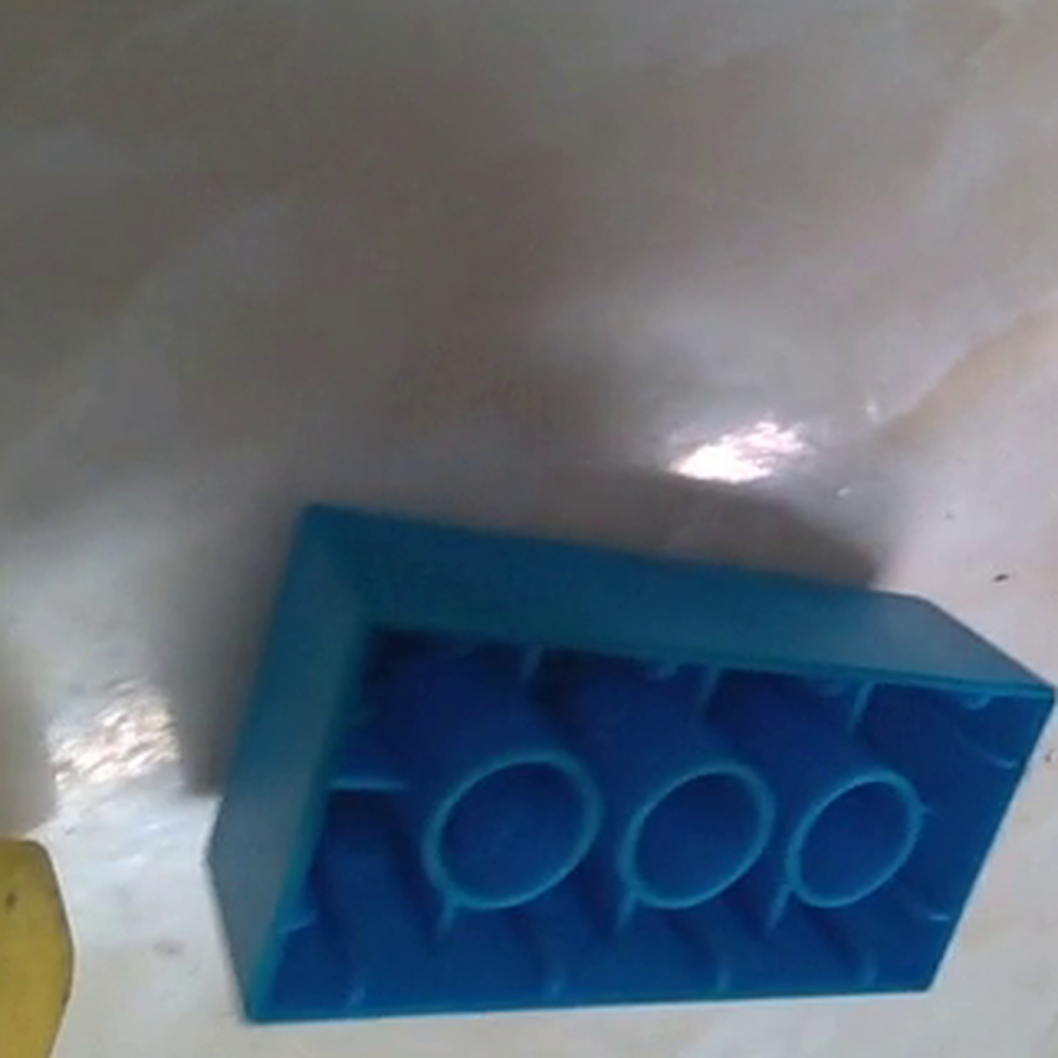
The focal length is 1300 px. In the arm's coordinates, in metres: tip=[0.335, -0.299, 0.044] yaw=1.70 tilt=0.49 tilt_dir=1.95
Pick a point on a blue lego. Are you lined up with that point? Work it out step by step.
Blue lego: pixel (547, 777)
Going straight down, the gripper lands at: (606, 881)
Offset right in the picture ≈ -0.004 m
Offset up in the picture ≈ 0.009 m
Picture right, in the arm's axes = (cos(yaw), sin(yaw)) = (cos(1.70), sin(1.70)) = (-0.129, 0.992)
Picture up, in the arm's axes = (-sin(yaw), cos(yaw)) = (-0.992, -0.129)
Move = offset right * picture right + offset up * picture up = -0.004 * (-0.129, 0.992) + 0.009 * (-0.992, -0.129) = (-0.008, -0.005) m
Target = tip + move = (0.335, -0.299) + (-0.008, -0.005) = (0.327, -0.304) m
Distance to move = sqrt((-0.008)^2 + (-0.005)^2) = 0.009 m
Lined up (within 0.02 m)? 0.009 < 0.02, so yes
